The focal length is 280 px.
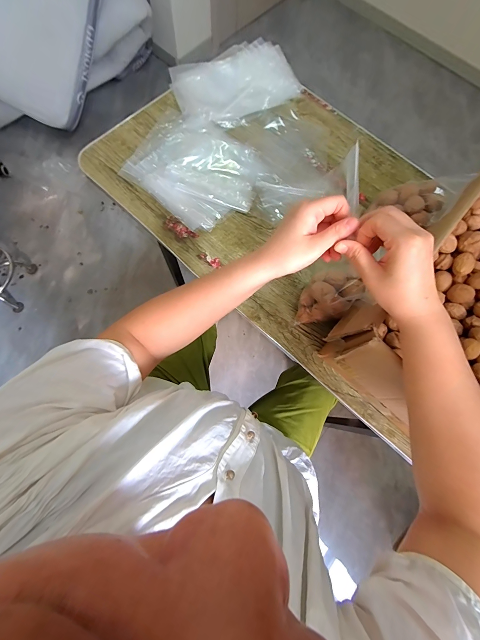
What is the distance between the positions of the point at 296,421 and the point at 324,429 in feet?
2.02

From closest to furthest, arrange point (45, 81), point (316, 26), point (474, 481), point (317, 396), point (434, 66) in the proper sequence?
point (474, 481) → point (317, 396) → point (45, 81) → point (316, 26) → point (434, 66)

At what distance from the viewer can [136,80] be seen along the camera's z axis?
5.292 ft

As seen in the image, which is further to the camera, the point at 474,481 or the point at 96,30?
the point at 96,30

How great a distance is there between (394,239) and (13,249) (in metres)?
1.74

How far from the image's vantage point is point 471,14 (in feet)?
5.50

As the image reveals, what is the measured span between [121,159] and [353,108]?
1.65 m

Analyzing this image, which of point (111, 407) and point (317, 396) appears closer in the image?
point (111, 407)

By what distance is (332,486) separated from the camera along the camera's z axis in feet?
3.70

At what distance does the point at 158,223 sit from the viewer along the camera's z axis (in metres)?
0.56

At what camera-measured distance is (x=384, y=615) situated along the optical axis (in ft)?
0.70

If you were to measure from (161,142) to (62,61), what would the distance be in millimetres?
1252

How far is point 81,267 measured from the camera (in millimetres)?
1348

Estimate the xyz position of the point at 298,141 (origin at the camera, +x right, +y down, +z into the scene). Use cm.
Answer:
(13.7, -41.5, 64.4)

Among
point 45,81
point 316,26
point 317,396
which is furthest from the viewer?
point 316,26

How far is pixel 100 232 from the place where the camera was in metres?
1.39

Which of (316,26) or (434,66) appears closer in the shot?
(316,26)

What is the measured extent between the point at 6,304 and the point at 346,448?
64.63 inches

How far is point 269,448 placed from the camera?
0.34 meters

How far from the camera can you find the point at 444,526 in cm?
25.6

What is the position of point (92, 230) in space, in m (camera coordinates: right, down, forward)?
(-0.745, -0.454, 1.399)

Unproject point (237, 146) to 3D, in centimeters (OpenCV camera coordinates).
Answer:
(-0.7, -38.8, 62.0)

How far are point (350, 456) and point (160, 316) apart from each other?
1.11m
